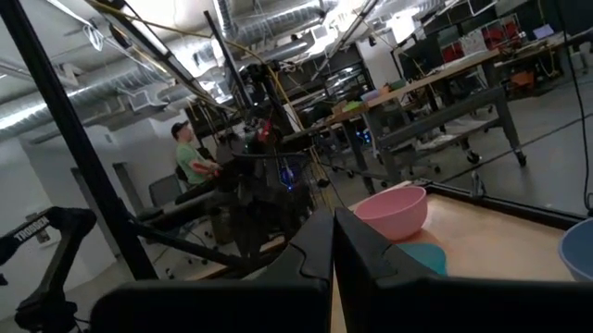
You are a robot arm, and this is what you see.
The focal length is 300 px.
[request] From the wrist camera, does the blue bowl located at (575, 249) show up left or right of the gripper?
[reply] right
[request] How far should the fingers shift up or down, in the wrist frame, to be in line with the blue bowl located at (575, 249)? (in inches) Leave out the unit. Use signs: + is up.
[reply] -4.8
